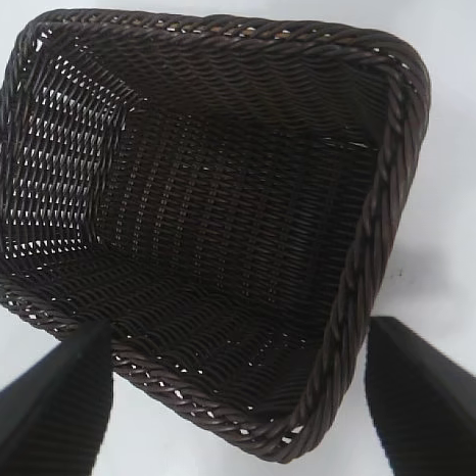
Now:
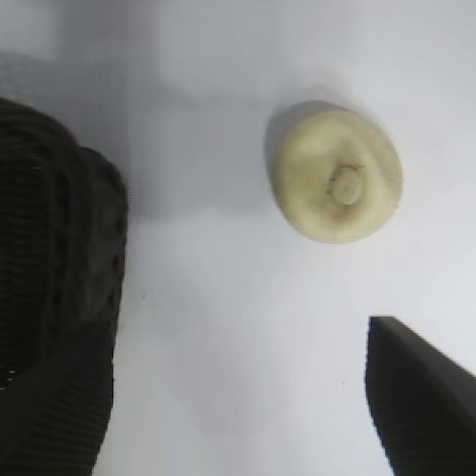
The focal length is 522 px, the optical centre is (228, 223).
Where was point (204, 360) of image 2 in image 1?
[455, 347]
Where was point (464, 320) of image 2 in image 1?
out of view
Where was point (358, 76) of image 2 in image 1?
out of view
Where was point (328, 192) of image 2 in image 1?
out of view
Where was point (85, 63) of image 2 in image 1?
hidden
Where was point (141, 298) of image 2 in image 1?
[394, 276]
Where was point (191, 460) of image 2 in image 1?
hidden
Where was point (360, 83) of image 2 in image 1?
out of view
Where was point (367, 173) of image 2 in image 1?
out of view
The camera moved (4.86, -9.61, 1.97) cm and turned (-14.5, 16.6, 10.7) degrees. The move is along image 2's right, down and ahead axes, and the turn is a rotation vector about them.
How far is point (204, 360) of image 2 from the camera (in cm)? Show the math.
In image 1: (455, 347)
Lens distortion: small
With the camera's turn undone = (455, 347) rotated by (14.5, -16.6, -10.7) degrees = (294, 182)
Parallax in y = 182 − 360 = -178 px
Pixels from centre = 182 − 223 = -41 px
Depth = (focal length × move down − pixels from centre × move ahead) ÷ parallax = (522 × (-9.61) − (-41) × 1.97) ÷ (-178) = (-5016.42 − (-80.77)) ÷ (-178) = -4935.65 ÷ (-178) = 27.7 cm
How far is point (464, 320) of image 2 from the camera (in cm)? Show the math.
In image 1: out of view, so can't triangulate
Depth by eye ≈ 25.0 cm
